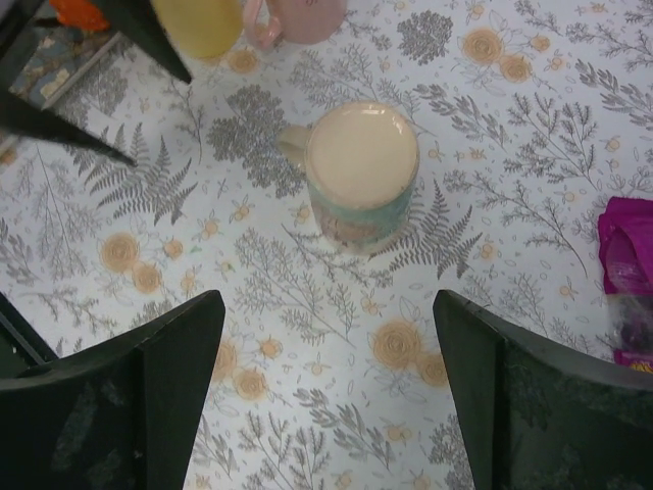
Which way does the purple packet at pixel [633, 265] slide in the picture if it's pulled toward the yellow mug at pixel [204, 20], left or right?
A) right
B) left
B) left
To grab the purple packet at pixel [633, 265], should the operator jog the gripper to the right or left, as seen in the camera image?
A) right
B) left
A) right
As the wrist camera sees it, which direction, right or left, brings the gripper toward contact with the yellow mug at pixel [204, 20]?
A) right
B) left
B) left
